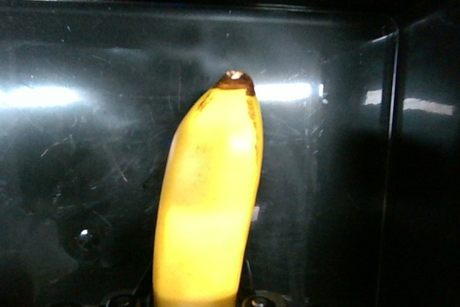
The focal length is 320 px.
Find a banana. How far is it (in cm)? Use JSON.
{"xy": [212, 177], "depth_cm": 10.9}
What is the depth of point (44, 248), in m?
0.15
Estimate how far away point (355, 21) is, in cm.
15.1
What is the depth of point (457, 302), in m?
0.13
